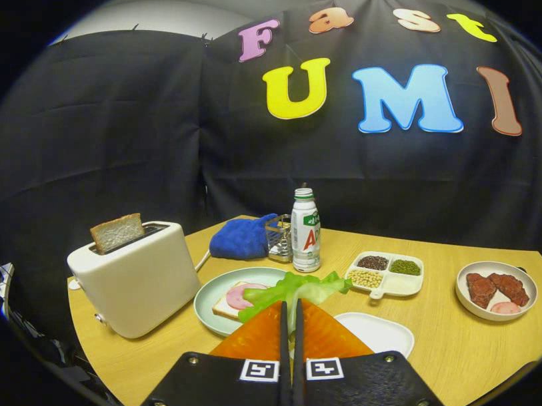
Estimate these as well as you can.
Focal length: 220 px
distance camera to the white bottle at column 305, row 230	44.3 cm
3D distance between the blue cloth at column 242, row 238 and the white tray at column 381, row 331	43.1 cm
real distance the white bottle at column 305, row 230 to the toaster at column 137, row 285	34.0 cm
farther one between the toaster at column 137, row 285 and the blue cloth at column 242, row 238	the blue cloth
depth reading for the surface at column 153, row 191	100.4 cm
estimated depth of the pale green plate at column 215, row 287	40.1 cm
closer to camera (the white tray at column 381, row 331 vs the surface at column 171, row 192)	the white tray at column 381, row 331
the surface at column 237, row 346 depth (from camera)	7.9 cm
